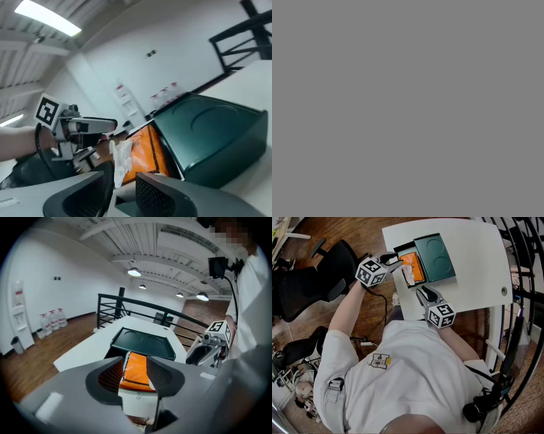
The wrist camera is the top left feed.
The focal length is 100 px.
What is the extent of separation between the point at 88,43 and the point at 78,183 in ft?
9.781

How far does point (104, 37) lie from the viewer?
219.7 centimetres

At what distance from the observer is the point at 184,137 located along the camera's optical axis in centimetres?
16.8

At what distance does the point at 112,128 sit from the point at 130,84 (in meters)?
2.309

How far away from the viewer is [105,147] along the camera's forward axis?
2497 mm

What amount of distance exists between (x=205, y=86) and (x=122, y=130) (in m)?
2.322

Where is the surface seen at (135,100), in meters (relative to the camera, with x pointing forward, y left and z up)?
(2.477, 0.005, 0.205)

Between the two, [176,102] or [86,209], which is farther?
[176,102]

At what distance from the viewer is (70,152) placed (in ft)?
0.667

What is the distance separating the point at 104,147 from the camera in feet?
8.353

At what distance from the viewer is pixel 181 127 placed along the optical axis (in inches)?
7.76

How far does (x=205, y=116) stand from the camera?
7.19 inches

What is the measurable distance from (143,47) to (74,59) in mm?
1705

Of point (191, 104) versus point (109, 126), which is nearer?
point (109, 126)

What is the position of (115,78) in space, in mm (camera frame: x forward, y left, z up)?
(2424, 484, 722)

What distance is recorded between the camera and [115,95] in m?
2.473

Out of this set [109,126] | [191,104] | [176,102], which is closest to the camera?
[109,126]

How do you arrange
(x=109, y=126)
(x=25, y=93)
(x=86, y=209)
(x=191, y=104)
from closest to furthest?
(x=86, y=209) → (x=109, y=126) → (x=191, y=104) → (x=25, y=93)

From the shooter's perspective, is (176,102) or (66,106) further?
(176,102)

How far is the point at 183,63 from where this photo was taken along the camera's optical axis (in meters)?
2.229

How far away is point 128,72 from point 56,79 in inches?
86.24

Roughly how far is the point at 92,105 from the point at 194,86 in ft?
8.344

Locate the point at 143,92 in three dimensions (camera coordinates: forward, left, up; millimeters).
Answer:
(2448, -171, 377)
